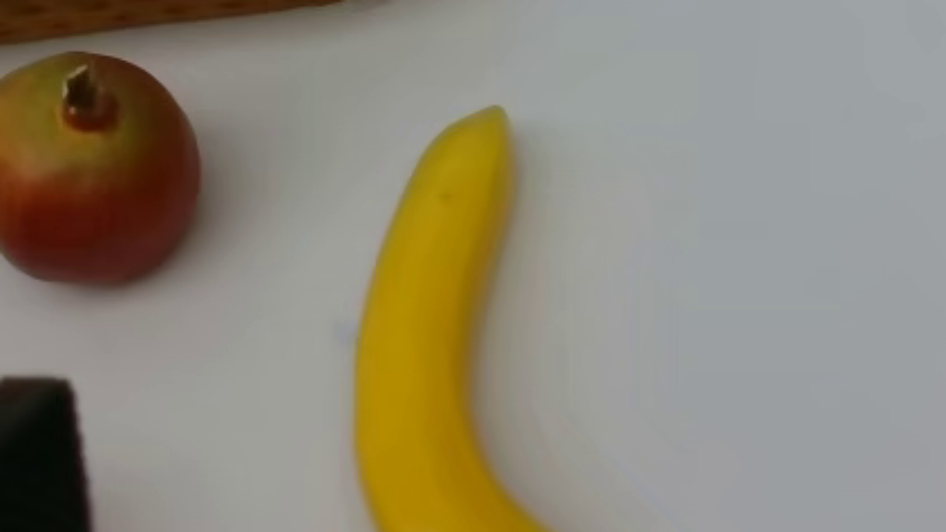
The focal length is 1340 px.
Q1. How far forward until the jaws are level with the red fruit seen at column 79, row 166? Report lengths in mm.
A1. 274 mm

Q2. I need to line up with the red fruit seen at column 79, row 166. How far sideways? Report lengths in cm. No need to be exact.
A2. 15 cm left

